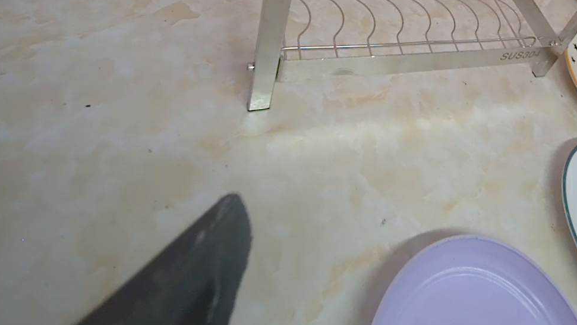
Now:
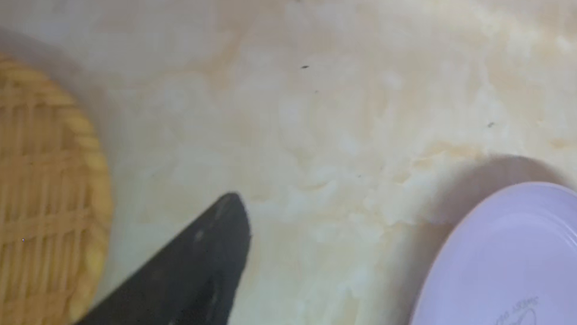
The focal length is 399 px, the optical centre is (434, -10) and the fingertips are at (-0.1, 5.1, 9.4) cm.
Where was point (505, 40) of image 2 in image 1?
[373, 145]
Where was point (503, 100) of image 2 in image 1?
[388, 195]
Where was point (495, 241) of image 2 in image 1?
[414, 314]
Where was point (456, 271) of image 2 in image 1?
out of view
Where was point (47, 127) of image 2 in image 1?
out of view
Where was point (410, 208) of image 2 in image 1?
out of view
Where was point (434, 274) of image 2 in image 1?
out of view
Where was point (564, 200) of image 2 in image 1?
[466, 247]
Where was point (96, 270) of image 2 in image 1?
out of view
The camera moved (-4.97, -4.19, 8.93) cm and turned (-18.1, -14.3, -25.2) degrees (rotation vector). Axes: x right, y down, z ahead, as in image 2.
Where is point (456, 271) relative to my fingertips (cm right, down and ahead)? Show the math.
In image 1: out of view, so can't triangulate
Estimated depth ≈ 26.6 cm
Right of the camera ≈ 1.4 cm
Down from the camera ≈ 17.5 cm
From the fingertips = (right, down, depth) - fingertips = (1.4, 17.5, 26.6) - (-0.1, 5.1, 9.4) = (1.5, 12.4, 17.2) cm
Between the fingers? no
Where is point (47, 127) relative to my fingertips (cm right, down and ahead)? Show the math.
In image 1: out of view, so can't triangulate
Estimated depth ≈ 19.8 cm
Right of the camera ≈ -19.2 cm
Down from the camera ≈ 6.4 cm
From the fingertips = (right, down, depth) - fingertips = (-19.2, 6.4, 19.8) - (-0.1, 5.1, 9.4) = (-19.1, 1.3, 10.4) cm
Between the fingers? no
